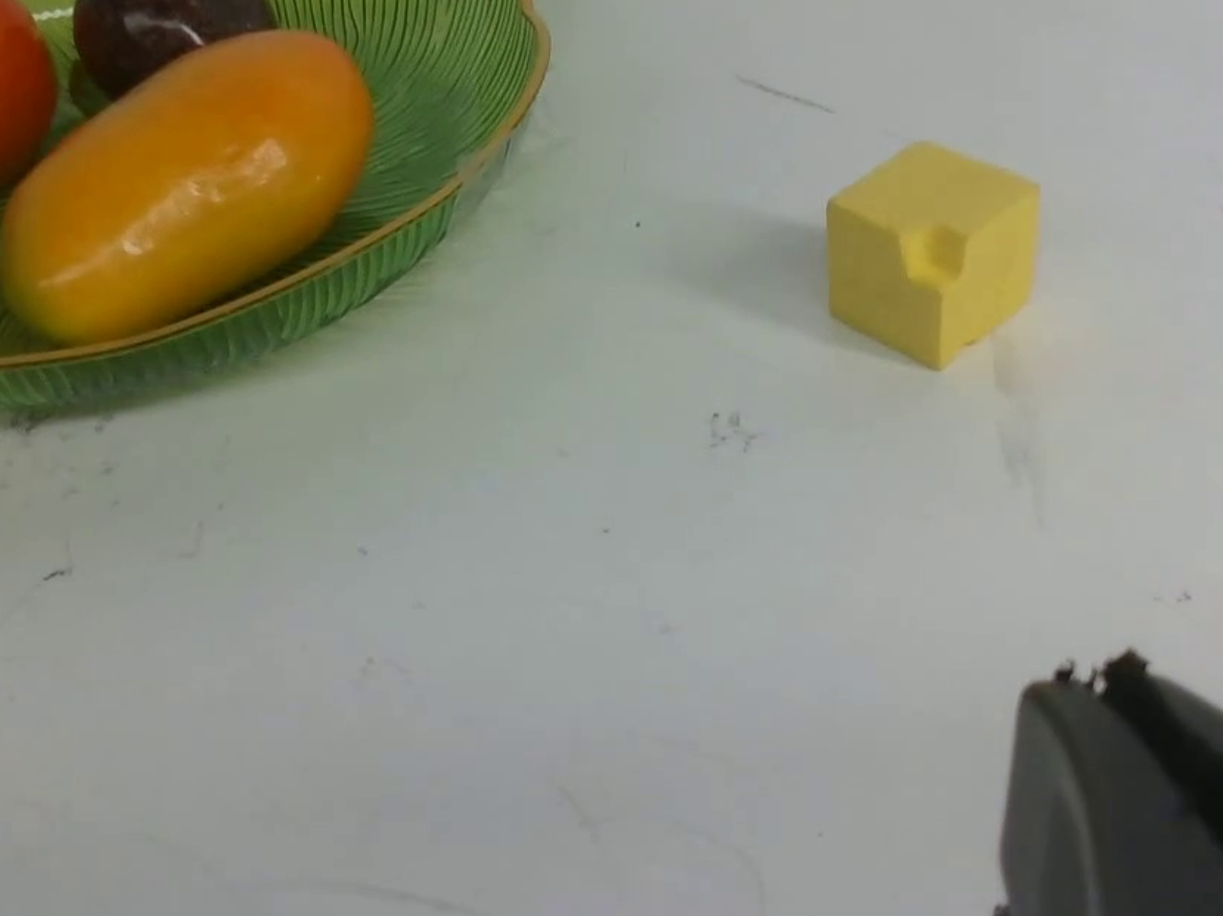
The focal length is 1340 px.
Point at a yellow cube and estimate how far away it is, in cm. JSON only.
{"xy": [936, 220], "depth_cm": 30.1}
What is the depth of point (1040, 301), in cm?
33.0
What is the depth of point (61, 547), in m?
0.32
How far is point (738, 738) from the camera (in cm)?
25.7
